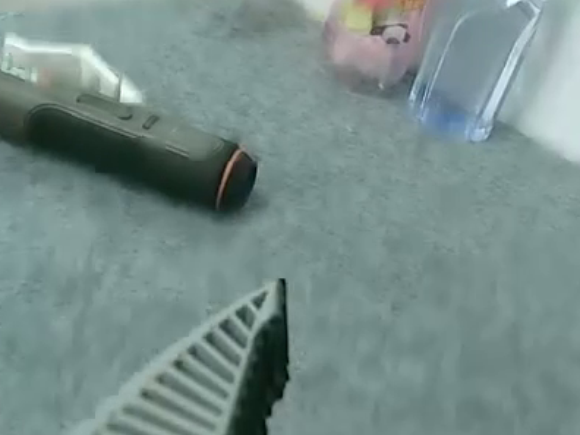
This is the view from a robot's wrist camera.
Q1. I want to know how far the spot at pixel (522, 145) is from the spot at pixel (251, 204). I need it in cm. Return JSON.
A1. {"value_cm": 22.2}

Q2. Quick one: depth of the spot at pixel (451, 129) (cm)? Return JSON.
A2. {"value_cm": 44.4}

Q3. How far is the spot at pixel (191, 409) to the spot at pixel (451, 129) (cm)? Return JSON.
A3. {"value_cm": 38.1}

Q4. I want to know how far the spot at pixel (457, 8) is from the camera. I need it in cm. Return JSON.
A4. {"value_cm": 41.1}

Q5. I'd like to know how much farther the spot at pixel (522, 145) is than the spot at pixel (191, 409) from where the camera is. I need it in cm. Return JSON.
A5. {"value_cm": 36.2}

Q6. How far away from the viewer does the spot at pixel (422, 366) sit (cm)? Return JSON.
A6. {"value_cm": 27.7}

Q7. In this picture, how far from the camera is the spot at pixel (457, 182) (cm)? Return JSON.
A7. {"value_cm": 39.9}

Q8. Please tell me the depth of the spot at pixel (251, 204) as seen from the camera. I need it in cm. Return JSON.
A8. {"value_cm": 34.1}

